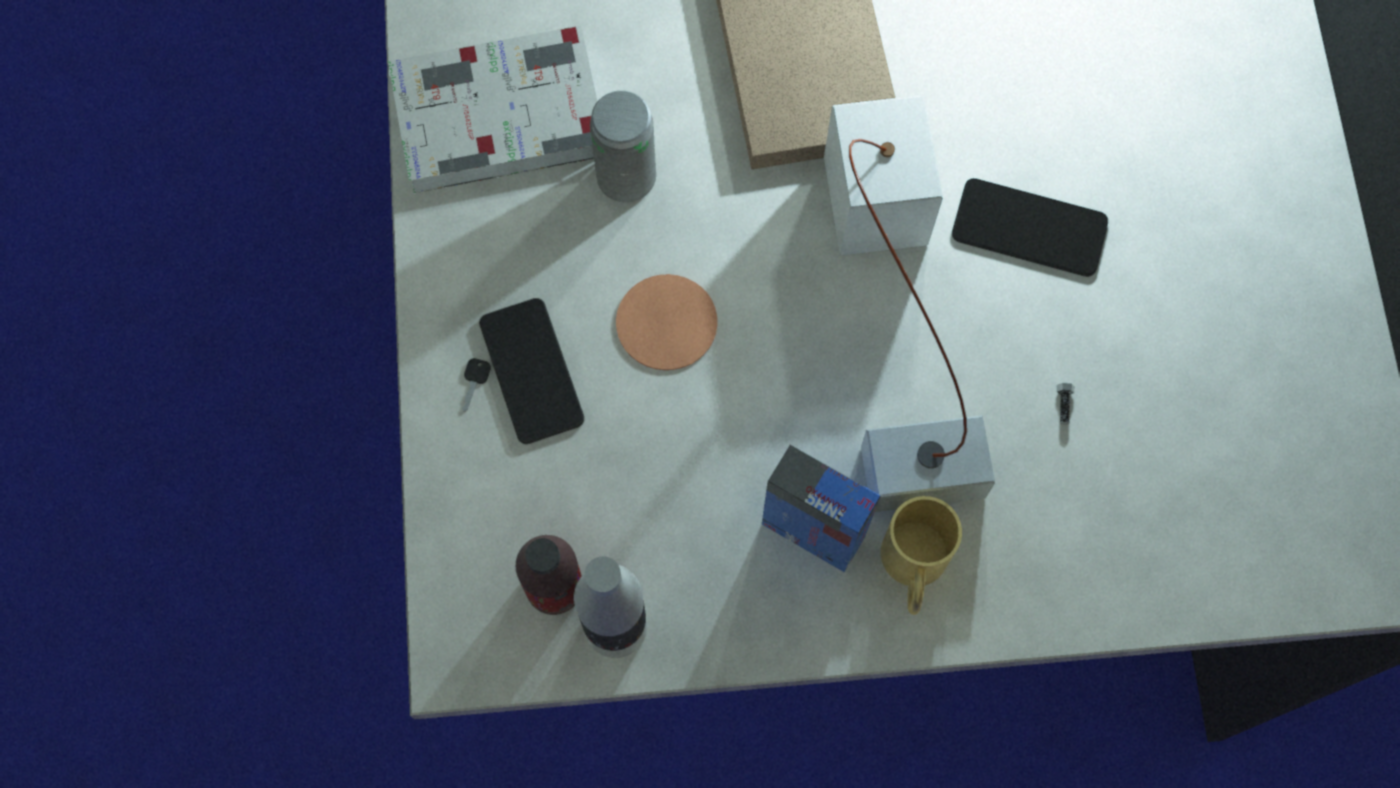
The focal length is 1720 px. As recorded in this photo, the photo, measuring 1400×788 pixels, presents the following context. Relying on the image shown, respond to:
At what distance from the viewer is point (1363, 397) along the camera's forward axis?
1703 millimetres

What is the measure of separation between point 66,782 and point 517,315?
1172 mm

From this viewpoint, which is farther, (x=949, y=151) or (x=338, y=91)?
(x=338, y=91)

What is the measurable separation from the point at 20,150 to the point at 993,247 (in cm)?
170.6

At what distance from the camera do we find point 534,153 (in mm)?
1752

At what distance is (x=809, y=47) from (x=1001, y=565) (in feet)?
1.877

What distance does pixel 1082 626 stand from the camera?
5.349ft

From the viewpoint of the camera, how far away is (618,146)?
5.407ft

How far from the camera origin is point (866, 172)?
1.651m

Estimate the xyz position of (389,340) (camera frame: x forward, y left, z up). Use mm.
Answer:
(2624, 474, 82)

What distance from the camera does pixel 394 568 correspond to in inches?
98.89

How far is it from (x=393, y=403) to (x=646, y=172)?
0.993 meters

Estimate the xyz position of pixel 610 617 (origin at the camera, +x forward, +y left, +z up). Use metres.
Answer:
(1.472, 0.077, -0.192)

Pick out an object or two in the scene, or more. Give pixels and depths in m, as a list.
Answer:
- bottle [611,608]: 1.461 m

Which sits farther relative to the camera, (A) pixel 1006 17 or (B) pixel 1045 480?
(A) pixel 1006 17

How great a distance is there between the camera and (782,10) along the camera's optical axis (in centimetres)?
180.4

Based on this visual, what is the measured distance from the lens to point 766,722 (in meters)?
2.441

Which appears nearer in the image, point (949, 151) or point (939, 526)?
point (939, 526)
